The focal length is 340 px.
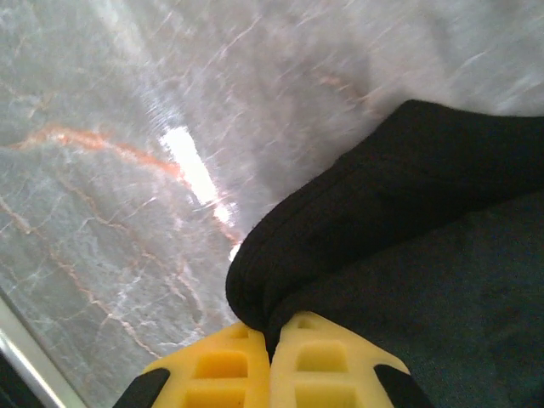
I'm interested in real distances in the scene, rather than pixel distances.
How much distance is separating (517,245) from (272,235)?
81 millimetres

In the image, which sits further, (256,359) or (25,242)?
(25,242)

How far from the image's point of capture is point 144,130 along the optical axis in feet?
0.396

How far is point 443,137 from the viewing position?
10.4 cm

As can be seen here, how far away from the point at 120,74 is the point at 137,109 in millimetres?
13

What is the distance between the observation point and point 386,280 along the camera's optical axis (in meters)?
0.114

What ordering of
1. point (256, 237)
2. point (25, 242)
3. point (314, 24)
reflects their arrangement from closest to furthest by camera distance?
point (314, 24), point (256, 237), point (25, 242)

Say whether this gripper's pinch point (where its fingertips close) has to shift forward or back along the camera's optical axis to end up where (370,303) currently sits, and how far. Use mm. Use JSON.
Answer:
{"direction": "forward", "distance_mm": 20}

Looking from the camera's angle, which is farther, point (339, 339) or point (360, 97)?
point (360, 97)

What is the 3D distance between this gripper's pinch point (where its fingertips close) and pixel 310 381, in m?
0.035

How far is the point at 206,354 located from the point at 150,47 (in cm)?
9.7

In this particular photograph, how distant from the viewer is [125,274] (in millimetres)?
144

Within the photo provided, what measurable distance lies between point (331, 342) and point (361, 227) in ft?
0.166

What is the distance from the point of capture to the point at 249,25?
0.342 feet

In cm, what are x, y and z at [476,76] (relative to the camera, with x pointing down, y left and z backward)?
(-3.9, -6.3, -10.0)

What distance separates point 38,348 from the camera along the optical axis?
16.8cm

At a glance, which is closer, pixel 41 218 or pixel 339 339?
pixel 339 339

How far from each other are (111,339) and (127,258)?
0.047 metres

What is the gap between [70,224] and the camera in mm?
139

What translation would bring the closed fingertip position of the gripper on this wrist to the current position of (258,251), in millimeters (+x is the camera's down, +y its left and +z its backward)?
(-18, 4, -24)

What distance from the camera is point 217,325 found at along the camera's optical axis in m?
0.146

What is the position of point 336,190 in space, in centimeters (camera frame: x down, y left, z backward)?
(-0.5, -2.3, -11.3)

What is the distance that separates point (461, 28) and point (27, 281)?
0.198m

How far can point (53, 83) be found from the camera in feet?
0.393

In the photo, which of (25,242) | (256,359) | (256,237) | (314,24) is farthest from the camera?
(25,242)

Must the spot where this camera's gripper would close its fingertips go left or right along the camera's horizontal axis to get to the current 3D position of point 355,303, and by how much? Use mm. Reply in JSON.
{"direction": "right", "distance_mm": 28}

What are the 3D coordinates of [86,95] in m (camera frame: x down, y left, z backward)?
(-0.039, 0.065, -0.120)
